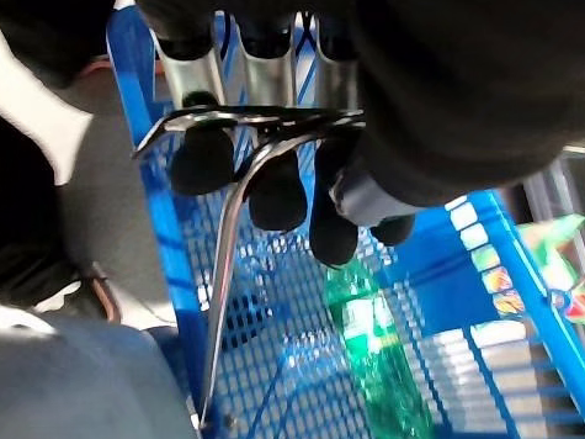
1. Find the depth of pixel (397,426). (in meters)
0.455 meters.
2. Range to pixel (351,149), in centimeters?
12.1 centimeters.
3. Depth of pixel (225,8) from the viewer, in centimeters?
7.7 centimeters.
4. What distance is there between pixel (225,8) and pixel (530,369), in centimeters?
40.8 centimeters.
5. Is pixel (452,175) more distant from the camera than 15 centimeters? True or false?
False.
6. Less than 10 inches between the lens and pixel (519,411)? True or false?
False.
